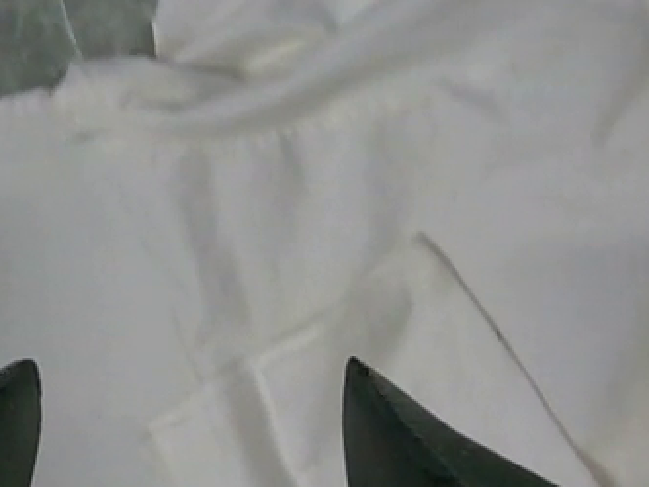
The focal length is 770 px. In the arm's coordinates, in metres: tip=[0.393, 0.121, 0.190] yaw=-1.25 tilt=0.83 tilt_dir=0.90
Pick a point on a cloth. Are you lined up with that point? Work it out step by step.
Cloth: pixel (444, 137)
Where the gripper would land if lowered straight down: (437, 253)
Error right in the image ≈ 0.000 m
Error up in the image ≈ 0.044 m
Image right, in the arm's axes = (cos(yaw), sin(yaw)) = (cos(-1.25), sin(-1.25)) = (0.315, -0.949)
Image up, in the arm's axes = (-sin(yaw), cos(yaw)) = (0.949, 0.315)
Move = error right · image right + error up · image up = 0.000 · (0.315, -0.949) + 0.044 · (0.949, 0.315) = (0.042, 0.014) m
Target = tip + move = (0.393, 0.121) + (0.042, 0.014) = (0.435, 0.135) m
Distance to move = √(0.042² + 0.014²) = 0.044 m
Lined up (within 0.02 m)? 0.044 ≥ 0.02, so no
